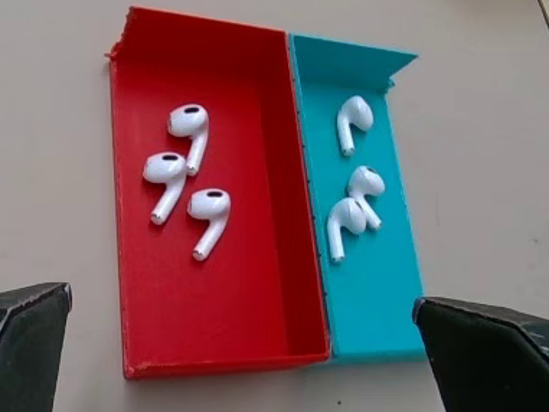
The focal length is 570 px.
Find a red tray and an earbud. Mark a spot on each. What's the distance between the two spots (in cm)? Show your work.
Red tray: pixel (241, 309), depth ≈ 23.8 cm
Earbud: pixel (188, 121), depth ≈ 24.4 cm
Gap across the image ≈ 8.3 cm
Depth gap = 24.4 − 23.8 = 0.6 cm
Straight-line distance = √(gap across the image² + depth gap²) = √(8.3² + 0.6²) = 8.3 cm
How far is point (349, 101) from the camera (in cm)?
28.2
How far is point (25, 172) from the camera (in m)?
0.231
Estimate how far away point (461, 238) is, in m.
0.295
